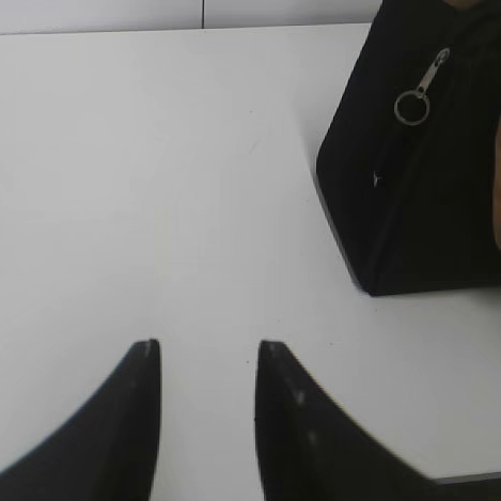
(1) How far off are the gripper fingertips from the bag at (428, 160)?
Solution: 9.7 in.
